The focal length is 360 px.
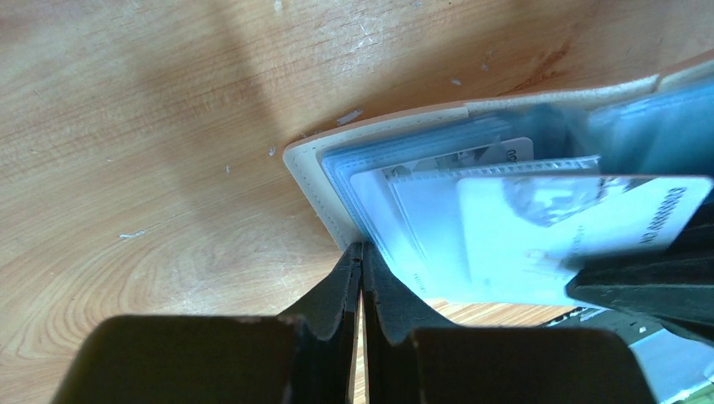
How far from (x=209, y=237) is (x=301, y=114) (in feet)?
0.179

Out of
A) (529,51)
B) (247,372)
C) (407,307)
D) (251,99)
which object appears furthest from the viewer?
(529,51)

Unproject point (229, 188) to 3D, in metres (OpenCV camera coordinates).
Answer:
(-0.043, -0.006, 0.117)

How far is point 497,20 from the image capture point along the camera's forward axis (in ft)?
0.367

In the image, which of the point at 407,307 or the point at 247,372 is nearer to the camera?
the point at 247,372

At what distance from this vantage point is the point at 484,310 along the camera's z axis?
223mm

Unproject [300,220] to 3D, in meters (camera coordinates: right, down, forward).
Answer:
(-0.023, 0.005, 0.134)

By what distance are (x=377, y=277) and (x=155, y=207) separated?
72mm

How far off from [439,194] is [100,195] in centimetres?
9.9

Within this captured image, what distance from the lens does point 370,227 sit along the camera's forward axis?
0.434 ft

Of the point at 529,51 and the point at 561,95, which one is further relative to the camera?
the point at 529,51

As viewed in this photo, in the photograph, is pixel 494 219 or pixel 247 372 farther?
pixel 494 219

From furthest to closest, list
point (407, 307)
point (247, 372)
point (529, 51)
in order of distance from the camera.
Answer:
point (529, 51) → point (407, 307) → point (247, 372)

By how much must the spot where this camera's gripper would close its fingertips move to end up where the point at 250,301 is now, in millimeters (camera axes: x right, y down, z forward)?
(-46, 23, 2)

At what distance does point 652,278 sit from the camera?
96 mm

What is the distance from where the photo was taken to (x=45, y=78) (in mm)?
84

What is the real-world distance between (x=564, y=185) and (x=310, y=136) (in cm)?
7.2

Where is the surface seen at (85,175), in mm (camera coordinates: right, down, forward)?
(-77, -8, 100)

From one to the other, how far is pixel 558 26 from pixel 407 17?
0.056m

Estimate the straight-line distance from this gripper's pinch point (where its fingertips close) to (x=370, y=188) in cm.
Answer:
4.0

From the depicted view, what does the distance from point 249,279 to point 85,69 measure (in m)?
0.088

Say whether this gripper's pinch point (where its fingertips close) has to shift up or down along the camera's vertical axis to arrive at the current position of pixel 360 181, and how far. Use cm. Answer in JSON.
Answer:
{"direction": "up", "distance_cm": 2.5}

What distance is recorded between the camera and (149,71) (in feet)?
0.296

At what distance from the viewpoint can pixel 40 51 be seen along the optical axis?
0.266 feet

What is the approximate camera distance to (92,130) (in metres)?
0.094

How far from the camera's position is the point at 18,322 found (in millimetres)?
121

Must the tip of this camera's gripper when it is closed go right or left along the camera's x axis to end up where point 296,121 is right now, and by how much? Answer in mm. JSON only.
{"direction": "left", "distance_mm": 19}
